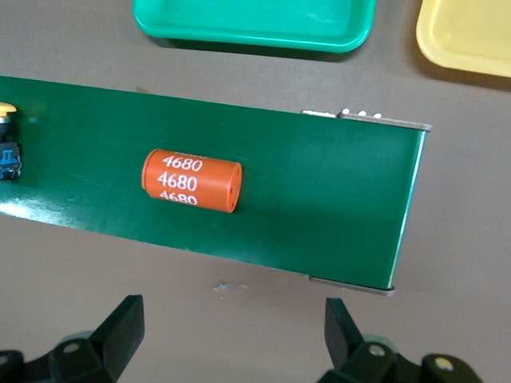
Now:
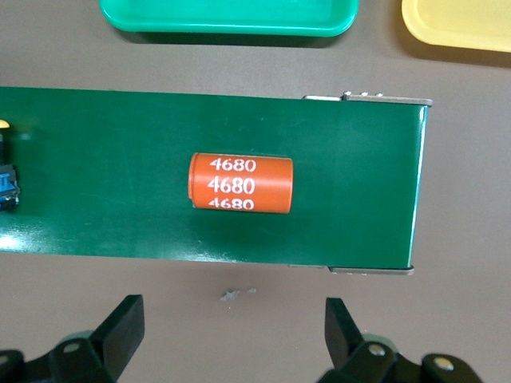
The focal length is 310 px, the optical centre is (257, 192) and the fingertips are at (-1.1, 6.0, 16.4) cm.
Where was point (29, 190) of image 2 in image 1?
[30, 165]
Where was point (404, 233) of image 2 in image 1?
[386, 253]
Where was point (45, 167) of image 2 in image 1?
[43, 148]
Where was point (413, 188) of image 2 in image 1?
[401, 210]
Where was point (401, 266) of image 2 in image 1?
[380, 285]
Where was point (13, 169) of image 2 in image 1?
[17, 146]
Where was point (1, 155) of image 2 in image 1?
[8, 134]
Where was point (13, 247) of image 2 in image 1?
[11, 211]
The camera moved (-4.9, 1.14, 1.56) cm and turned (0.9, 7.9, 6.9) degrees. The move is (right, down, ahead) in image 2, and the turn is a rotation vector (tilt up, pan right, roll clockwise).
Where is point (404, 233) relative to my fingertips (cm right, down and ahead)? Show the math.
Match in image 1: (386, 253)
Lens distortion: small
Without the rotation = (386, 253) rotated by (-0.9, -7.9, -6.9) degrees = (345, 242)
Disparity in x = 345 − 404 = -59 px
Pixels from centre = 345 − 257 = 88 px
Depth = (focal length × move right − pixels from centre × move ahead) ÷ disparity = (310 × (-4.9) − 88 × 1.56) ÷ (-59) = (-1519 − 137.28) ÷ (-59) = -1656.28 ÷ (-59) = 28.1 cm
Right of the camera = (x − centre x) × depth ÷ focal length = (404 − 257) × 28.1 ÷ 310 = 13.3 cm
Down from the camera = (y − centre y) × depth ÷ focal length = (233 − 192) × 28.1 ÷ 310 = 3.7 cm
Offset = (right, down, depth) − fingertips = (13.3, 3.7, 28.1) − (-1.1, 6.0, 16.4) = (14.4, -2.3, 11.7) cm
Between the fingers? no
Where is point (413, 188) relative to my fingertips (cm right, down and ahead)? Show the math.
Match in image 1: (401, 210)
Lens distortion: small
Without the rotation = (401, 210) rotated by (-0.9, -7.9, -6.9) degrees = (353, 200)
Disparity in x = 353 − 413 = -60 px
Pixels from centre = 353 − 257 = 96 px
Depth = (focal length × move right − pixels from centre × move ahead) ÷ disparity = (310 × (-4.9) − 96 × 1.56) ÷ (-60) = (-1519 − 149.76) ÷ (-60) = -1668.76 ÷ (-60) = 27.8 cm
Right of the camera = (x − centre x) × depth ÷ focal length = (413 − 257) × 27.8 ÷ 310 = 14.0 cm
Down from the camera = (y − centre y) × depth ÷ focal length = (188 − 192) × 27.8 ÷ 310 = -0.4 cm
Offset = (right, down, depth) − fingertips = (14.0, -0.4, 27.8) − (-1.1, 6.0, 16.4) = (15.1, -6.4, 11.4) cm
Between the fingers? no
